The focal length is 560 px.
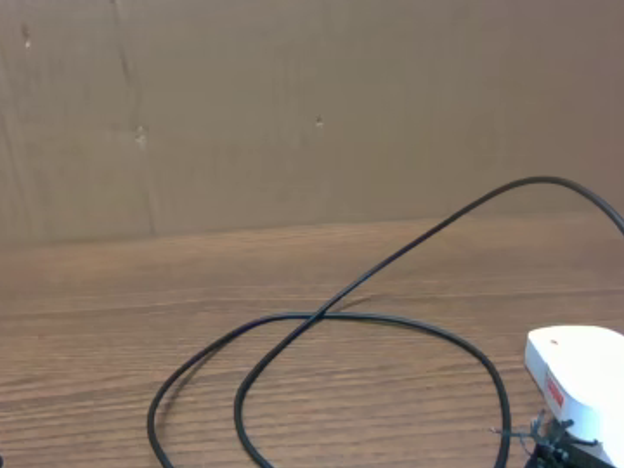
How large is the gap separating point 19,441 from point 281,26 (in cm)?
43.0

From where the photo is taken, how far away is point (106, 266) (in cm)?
57.9

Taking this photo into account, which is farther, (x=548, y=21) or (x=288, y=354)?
(x=548, y=21)

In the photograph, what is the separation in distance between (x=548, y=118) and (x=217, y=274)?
368mm

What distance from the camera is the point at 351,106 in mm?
589

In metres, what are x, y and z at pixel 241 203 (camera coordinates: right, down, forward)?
(-0.080, -0.034, 0.631)

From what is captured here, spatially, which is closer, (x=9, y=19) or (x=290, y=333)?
(x=290, y=333)

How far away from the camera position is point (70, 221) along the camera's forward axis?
0.637m

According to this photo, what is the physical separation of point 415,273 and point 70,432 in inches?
12.73

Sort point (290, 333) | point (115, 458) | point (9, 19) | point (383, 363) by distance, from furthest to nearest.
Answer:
point (9, 19)
point (290, 333)
point (383, 363)
point (115, 458)

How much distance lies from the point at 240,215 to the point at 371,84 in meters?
0.200

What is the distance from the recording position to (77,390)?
1.298 ft

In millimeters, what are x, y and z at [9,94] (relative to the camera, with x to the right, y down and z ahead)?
(-325, -150, 578)

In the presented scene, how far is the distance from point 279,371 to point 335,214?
0.264 metres

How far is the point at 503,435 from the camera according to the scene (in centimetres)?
34.3

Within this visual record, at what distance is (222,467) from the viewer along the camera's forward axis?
328mm

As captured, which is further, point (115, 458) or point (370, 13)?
point (370, 13)

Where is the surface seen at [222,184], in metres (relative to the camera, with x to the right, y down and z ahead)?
(-0.100, -0.055, 0.621)

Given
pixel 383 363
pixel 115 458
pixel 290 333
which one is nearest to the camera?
pixel 115 458

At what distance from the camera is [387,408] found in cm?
37.0

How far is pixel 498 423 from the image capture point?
13.93 inches

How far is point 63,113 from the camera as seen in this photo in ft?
1.928

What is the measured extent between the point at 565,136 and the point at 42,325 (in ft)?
1.787
